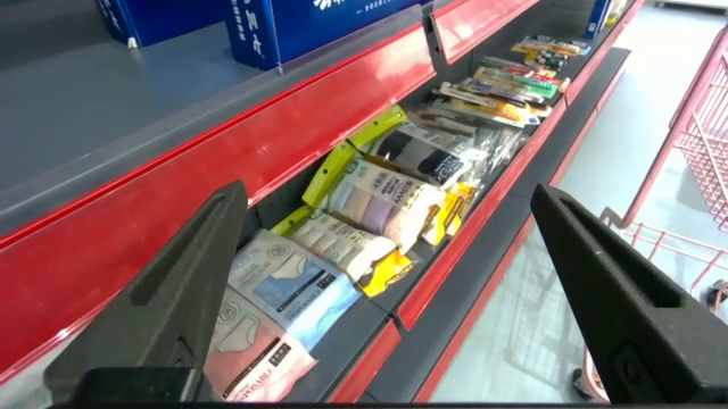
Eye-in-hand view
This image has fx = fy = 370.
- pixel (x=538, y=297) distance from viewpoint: 1163 mm
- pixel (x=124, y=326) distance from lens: 75 mm
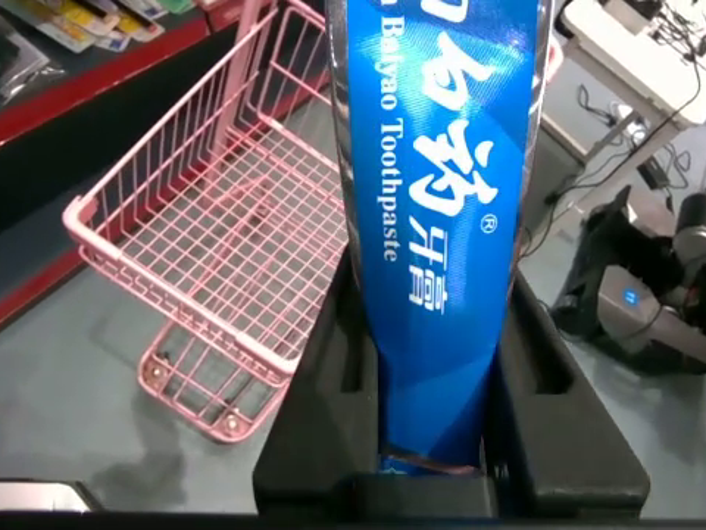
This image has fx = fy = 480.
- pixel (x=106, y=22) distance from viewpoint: 912 mm
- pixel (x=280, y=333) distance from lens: 1302 mm
